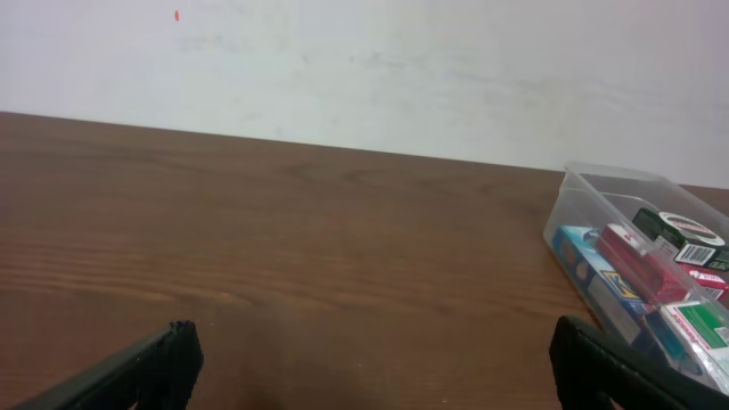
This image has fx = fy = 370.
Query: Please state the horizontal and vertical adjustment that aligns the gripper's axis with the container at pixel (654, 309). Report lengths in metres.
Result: The gripper should go 0.233 metres right and 0.134 metres down.
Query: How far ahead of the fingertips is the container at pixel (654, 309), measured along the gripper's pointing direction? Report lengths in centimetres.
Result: Approximately 15.9 centimetres.
